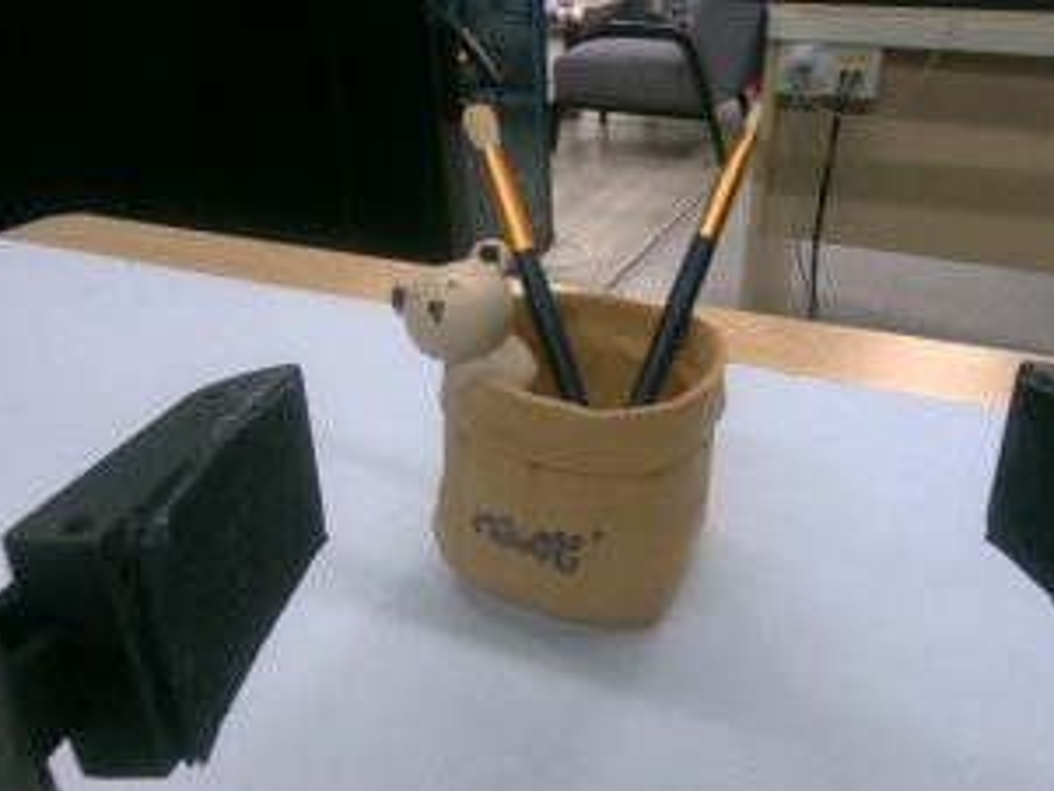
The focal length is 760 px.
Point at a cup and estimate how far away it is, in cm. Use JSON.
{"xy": [569, 519], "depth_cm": 20.0}
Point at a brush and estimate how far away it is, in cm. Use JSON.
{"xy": [569, 379], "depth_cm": 21.9}
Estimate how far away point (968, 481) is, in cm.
28.2
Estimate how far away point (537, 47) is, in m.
1.853
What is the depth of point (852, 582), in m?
0.239
